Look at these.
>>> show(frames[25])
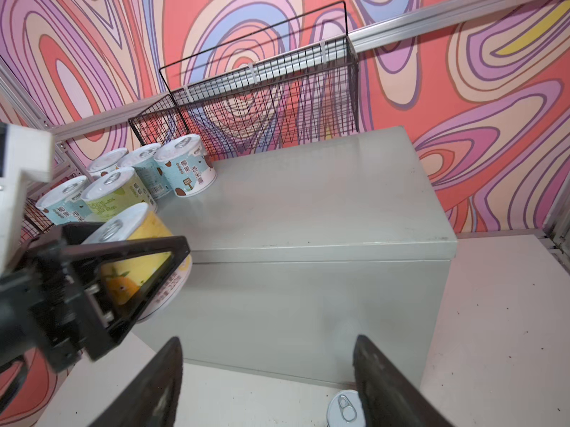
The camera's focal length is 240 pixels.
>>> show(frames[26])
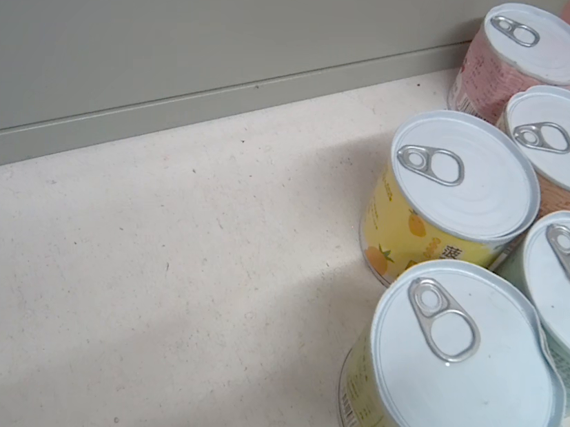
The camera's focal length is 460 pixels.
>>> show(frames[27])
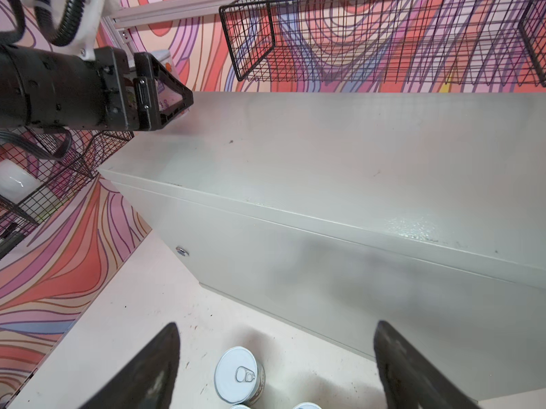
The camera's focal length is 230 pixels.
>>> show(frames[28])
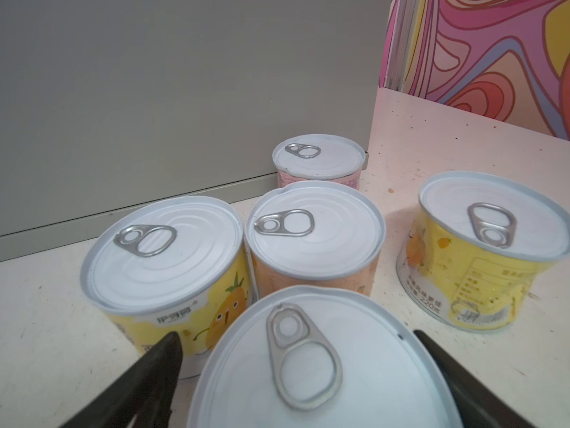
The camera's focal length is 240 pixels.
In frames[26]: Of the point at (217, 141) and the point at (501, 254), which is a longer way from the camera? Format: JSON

{"result": "point at (217, 141)"}

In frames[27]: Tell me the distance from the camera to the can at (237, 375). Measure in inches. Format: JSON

{"result_in": 14.9}

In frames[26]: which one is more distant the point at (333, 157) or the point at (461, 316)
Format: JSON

{"result": "point at (333, 157)"}

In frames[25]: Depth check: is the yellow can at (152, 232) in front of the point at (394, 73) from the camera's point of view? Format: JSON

{"result": true}

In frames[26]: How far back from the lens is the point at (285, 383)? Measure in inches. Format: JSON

{"result_in": 8.4}

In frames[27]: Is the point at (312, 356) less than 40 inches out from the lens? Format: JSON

{"result": true}

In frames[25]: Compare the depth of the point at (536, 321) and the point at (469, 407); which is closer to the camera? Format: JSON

{"result": "point at (469, 407)"}

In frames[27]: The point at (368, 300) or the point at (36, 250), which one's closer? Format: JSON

{"result": "point at (368, 300)"}

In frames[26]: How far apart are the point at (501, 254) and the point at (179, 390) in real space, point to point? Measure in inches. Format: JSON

{"result_in": 6.2}

